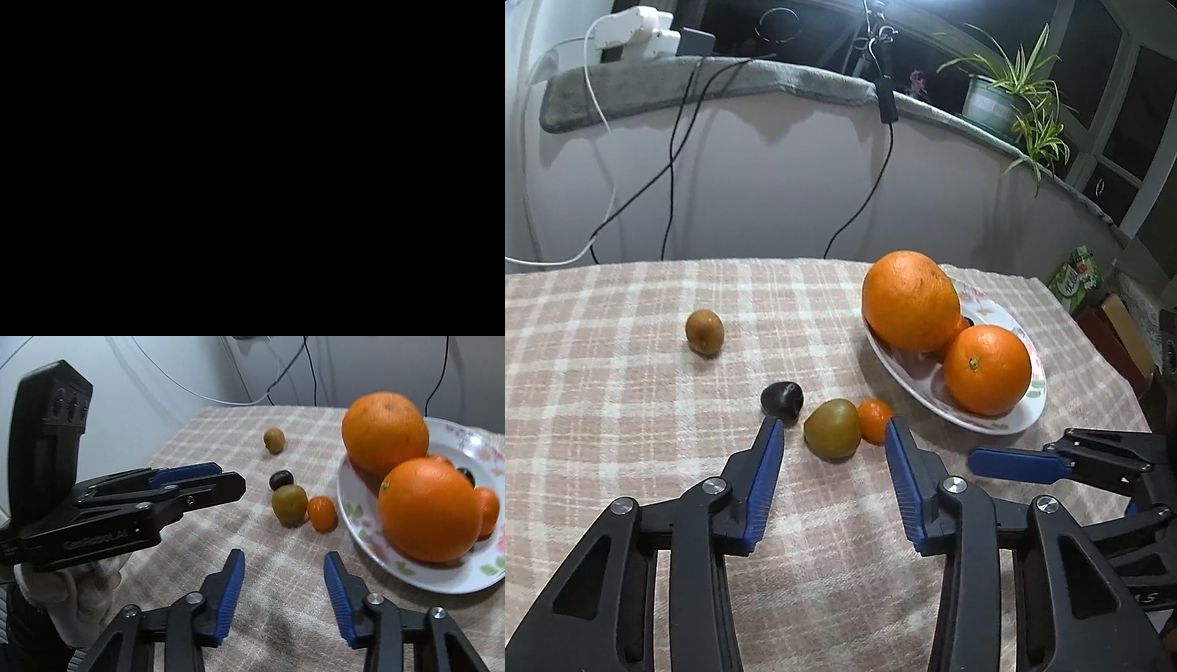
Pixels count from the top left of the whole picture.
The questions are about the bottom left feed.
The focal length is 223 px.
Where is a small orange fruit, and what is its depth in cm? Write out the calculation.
Position in the image: (321, 513)
Edge pixels: (318, 495), (326, 531)
Apparent size = sqrt((326 - 318)**2 + (531 - 495)**2) = 37 px
True size ~ 3.1 cm
Depth = focal length * true size / apparent size = 223 * 3.1 / 37 = 18.7 cm
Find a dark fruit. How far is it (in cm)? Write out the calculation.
Position in the image: (281, 479)
Edge pixels: (268, 483), (293, 475)
Apparent size = sqrt((293 - 268)**2 + (483 - 475)**2) = 26 px
True size ~ 2.5 cm
Depth = focal length * true size / apparent size = 223 * 2.5 / 26 = 21.4 cm
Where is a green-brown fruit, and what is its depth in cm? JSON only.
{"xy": [289, 504], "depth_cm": 18.6}
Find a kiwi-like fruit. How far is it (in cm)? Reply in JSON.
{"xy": [274, 440], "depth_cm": 26.1}
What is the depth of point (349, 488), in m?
0.17
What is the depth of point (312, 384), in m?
0.46
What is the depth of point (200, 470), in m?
0.17
